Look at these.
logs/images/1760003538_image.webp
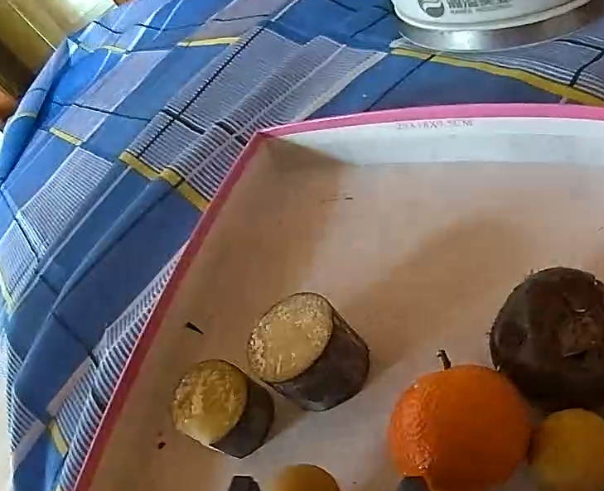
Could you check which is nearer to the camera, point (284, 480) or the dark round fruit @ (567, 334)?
the dark round fruit @ (567, 334)
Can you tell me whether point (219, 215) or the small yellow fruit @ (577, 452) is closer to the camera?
the small yellow fruit @ (577, 452)
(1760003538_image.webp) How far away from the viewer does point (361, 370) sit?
17.5 cm
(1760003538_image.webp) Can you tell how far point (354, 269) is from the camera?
21.3 cm
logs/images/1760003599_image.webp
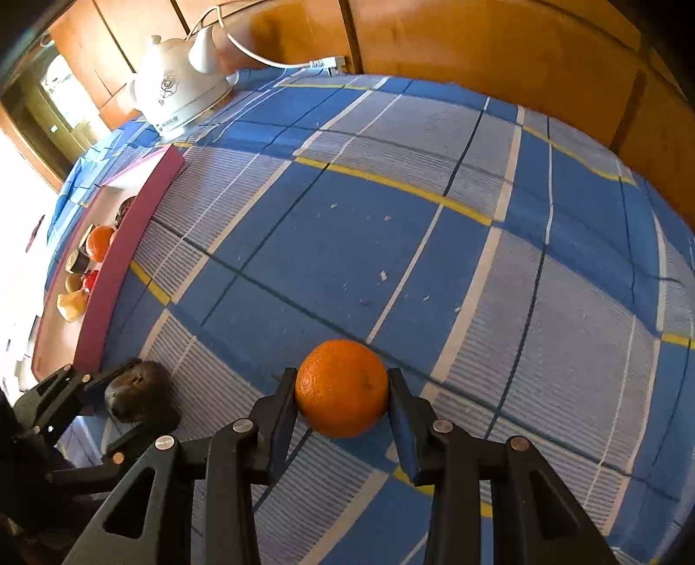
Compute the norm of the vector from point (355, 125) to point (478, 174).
12.4 cm
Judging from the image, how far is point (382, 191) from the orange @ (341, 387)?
13.8 cm
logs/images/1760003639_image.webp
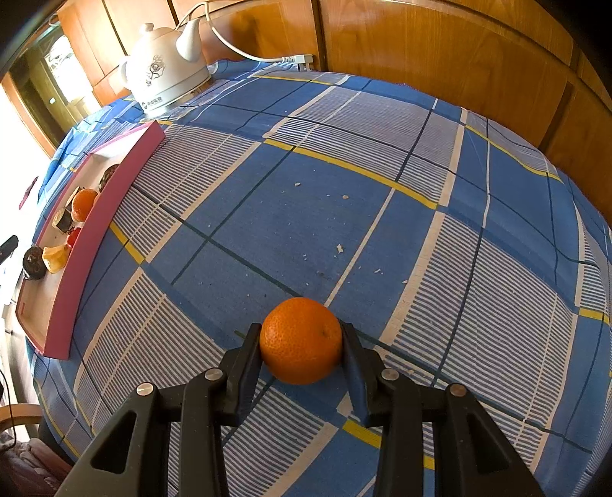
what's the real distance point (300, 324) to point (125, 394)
14.1 cm
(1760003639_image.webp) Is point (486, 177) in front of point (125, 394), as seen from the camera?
no
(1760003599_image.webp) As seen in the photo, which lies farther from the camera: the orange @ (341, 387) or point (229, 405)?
point (229, 405)
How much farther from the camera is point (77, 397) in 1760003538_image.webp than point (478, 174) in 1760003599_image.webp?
9.2 cm
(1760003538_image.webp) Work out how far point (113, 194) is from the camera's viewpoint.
36.4 cm
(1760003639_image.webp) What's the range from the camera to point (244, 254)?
15.2 cm
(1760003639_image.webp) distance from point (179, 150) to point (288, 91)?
16.1 cm
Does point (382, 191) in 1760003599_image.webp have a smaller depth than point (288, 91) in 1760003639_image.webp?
yes
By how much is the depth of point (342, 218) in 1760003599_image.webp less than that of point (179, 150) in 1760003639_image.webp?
4.8 cm
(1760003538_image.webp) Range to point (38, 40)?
357.7 cm
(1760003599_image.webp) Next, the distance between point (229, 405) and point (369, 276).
10.8 cm
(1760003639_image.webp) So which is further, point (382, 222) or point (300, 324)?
point (382, 222)
